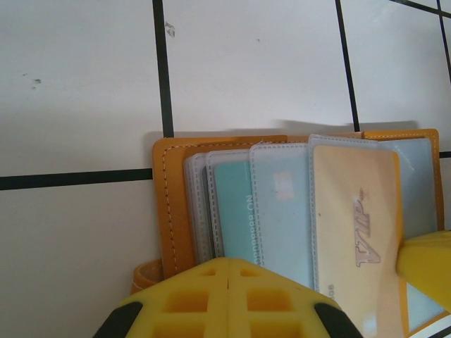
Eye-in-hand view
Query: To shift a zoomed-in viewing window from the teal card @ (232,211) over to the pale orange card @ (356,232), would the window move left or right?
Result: Right.
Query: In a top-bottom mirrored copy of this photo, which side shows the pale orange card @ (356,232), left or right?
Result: Right.
